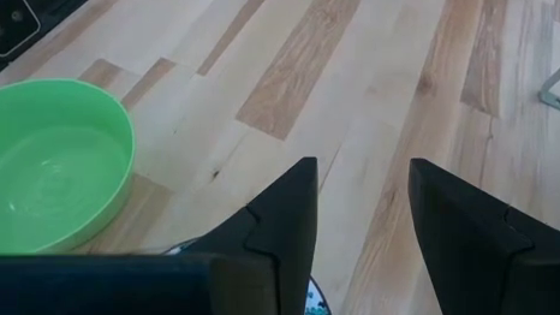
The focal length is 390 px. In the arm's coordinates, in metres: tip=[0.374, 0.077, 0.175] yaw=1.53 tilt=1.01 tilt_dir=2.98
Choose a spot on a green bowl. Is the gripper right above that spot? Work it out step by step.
Green bowl: at (37, 143)
Going straight down, the gripper lands at: (288, 300)
Gap right in the picture ~ -0.190 m
Gap up in the picture ~ 0.096 m
Picture right, in the arm's axes = (cos(yaw), sin(yaw)) = (cos(1.53), sin(1.53)) = (0.041, 0.999)
Picture up, in the arm's axes = (-sin(yaw), cos(yaw)) = (-0.999, 0.041)
Move = gap right * picture right + gap up * picture up = -0.190 * (0.041, 0.999) + 0.096 * (-0.999, 0.041) = (-0.104, -0.186) m
Target = tip + move = (0.374, 0.077) + (-0.104, -0.186) = (0.270, -0.109) m
Distance to move = sqrt((-0.104)**2 + (-0.186)**2) = 0.213 m
Lined up (within 0.02 m)? 0.213 >= 0.02, so no
